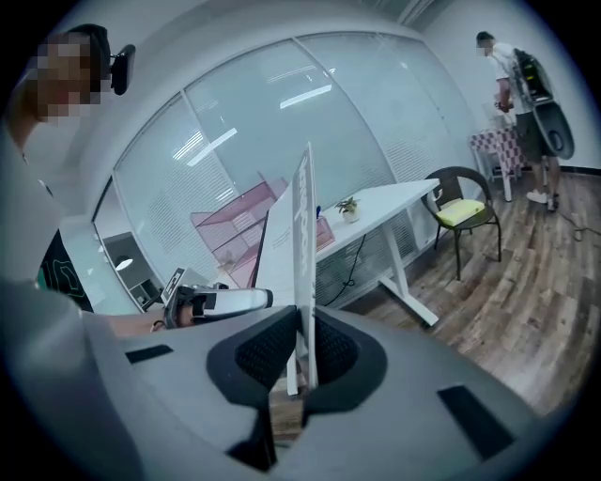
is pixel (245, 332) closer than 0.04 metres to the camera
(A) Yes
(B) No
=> (B) No
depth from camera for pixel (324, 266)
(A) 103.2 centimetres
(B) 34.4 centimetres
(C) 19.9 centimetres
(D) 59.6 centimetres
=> (A) 103.2 centimetres
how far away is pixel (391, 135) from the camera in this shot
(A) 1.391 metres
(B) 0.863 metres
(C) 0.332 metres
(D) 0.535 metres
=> (B) 0.863 metres
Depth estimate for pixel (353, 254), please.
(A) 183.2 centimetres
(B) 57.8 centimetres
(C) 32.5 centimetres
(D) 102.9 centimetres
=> (D) 102.9 centimetres
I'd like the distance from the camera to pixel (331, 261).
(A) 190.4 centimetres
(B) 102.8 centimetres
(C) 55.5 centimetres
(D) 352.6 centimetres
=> (B) 102.8 centimetres
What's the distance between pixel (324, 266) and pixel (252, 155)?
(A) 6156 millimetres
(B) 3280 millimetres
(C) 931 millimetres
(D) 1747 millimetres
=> (C) 931 millimetres
